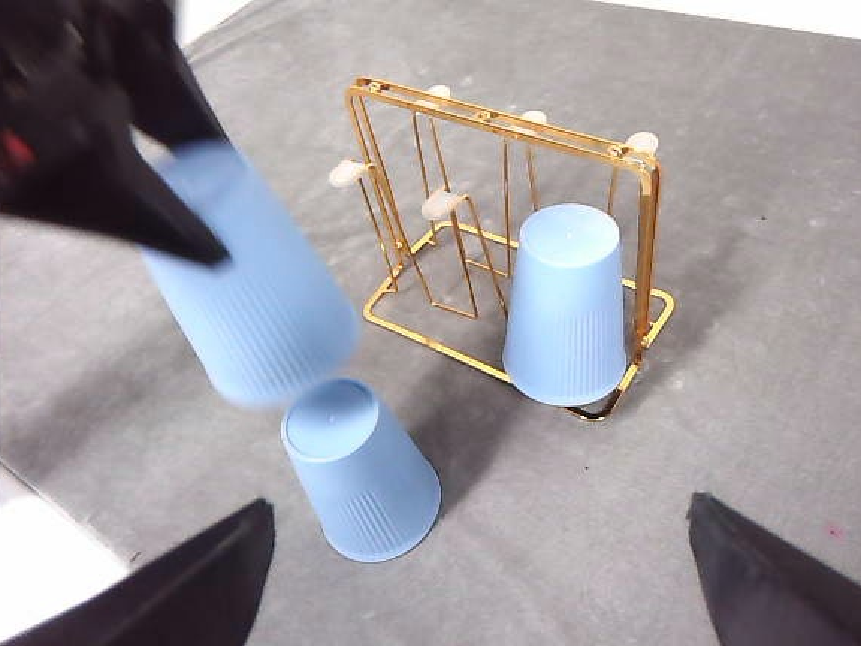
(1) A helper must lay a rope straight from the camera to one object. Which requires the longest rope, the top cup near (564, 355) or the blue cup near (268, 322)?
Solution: the top cup
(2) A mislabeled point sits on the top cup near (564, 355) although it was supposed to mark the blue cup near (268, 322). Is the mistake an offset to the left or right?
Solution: right
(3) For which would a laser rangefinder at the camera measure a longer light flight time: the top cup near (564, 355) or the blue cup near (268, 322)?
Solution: the top cup
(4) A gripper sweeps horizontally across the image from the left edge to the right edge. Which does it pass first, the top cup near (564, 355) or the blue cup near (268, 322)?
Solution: the blue cup
